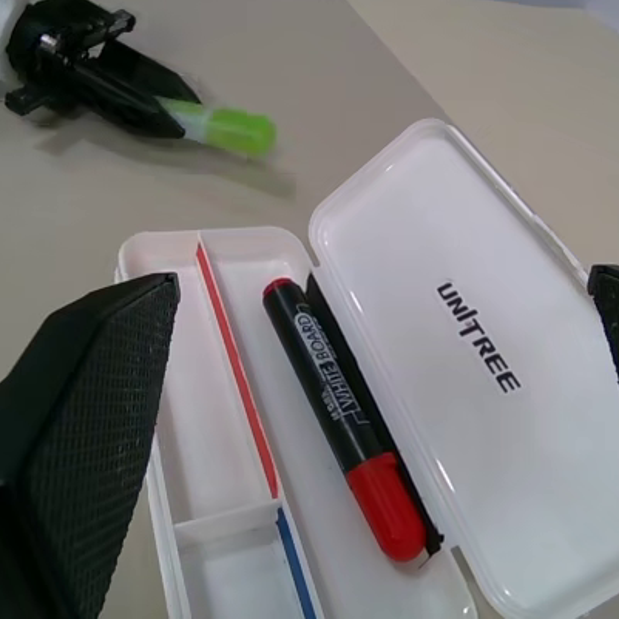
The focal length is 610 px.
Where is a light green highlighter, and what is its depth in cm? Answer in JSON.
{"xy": [238, 131], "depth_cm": 35.8}
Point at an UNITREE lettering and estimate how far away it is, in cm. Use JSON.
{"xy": [466, 317], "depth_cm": 24.6}
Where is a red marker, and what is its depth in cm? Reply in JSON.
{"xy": [368, 465], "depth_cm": 22.2}
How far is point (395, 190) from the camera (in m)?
0.285
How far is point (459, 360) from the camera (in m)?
0.243
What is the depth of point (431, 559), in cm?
21.2
